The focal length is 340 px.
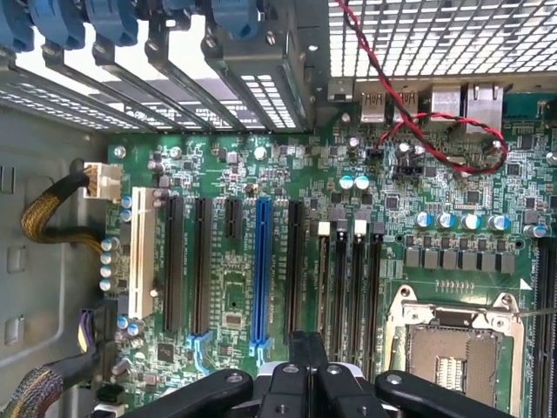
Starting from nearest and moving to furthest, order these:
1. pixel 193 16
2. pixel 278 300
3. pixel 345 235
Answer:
pixel 193 16
pixel 345 235
pixel 278 300

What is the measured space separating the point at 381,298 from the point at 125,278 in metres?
0.173

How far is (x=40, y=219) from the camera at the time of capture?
17.2 centimetres

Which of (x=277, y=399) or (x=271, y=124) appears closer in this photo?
(x=277, y=399)

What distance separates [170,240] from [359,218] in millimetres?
122

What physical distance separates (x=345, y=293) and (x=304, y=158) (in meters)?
0.089

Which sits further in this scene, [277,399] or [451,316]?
[451,316]

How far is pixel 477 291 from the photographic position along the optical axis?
0.659ft

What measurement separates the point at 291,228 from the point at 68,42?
5.58 inches

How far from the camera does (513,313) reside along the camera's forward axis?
19.3 centimetres

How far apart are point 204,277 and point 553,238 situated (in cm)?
20.4

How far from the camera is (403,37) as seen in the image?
0.439 ft

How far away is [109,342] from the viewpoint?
0.745 feet

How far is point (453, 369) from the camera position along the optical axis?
0.202 meters

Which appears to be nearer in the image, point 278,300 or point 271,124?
point 271,124

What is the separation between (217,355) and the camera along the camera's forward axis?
229 millimetres

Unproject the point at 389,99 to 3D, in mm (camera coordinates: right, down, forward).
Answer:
(66, -67, 201)

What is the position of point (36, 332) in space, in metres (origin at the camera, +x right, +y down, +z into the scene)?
(-0.141, 0.070, 0.199)

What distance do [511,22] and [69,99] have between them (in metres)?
0.188

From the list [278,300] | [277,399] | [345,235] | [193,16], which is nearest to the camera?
[277,399]

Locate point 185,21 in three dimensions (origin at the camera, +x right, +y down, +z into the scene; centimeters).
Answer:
(-3.1, -6.4, 11.4)

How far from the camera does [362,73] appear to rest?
17.1cm

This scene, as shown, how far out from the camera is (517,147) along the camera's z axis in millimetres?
197
